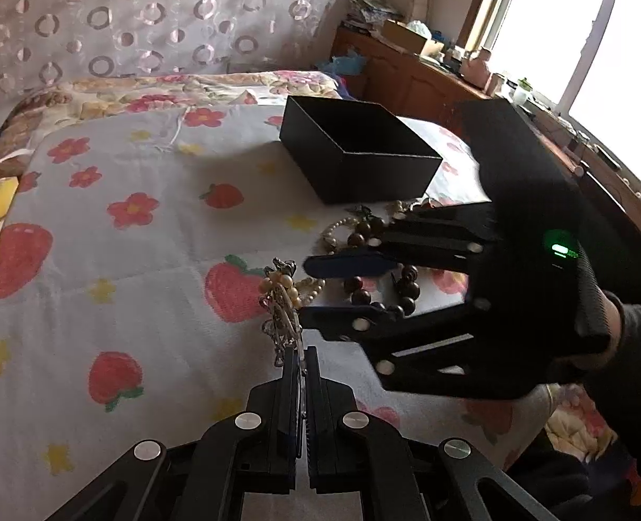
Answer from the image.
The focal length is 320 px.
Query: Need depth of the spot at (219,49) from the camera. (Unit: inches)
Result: It's roughly 65.7 inches from the lens.
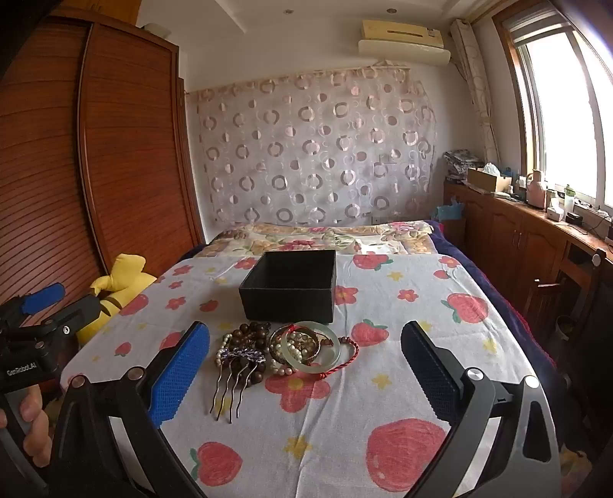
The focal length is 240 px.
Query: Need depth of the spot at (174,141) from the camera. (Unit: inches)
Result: It's roughly 43.6 inches from the lens.
